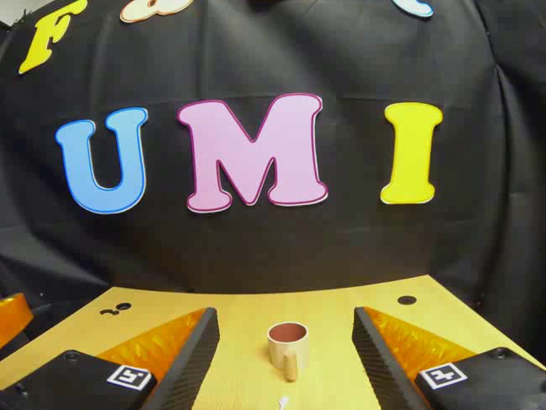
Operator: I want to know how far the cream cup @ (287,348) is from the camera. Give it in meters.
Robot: Approx. 0.409m.
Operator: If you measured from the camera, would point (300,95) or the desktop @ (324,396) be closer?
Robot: The desktop @ (324,396).
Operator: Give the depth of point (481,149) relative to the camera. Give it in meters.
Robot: Approx. 0.632m.
